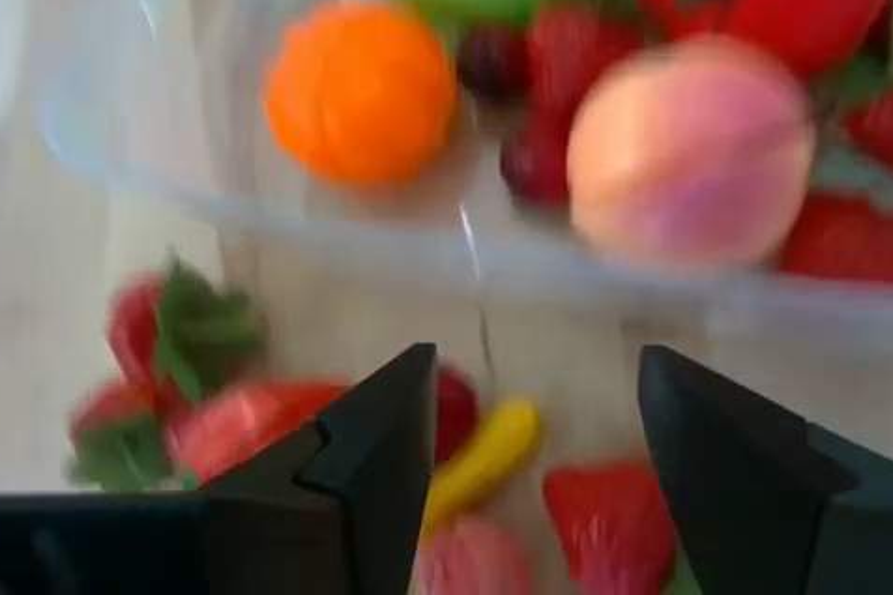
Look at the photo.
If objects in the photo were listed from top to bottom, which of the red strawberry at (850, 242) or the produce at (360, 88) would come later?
the red strawberry
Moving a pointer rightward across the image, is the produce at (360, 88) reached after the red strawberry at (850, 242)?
no
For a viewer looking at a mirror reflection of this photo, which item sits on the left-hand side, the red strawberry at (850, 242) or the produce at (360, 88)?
the red strawberry
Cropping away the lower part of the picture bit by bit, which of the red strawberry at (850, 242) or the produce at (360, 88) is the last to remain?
the produce
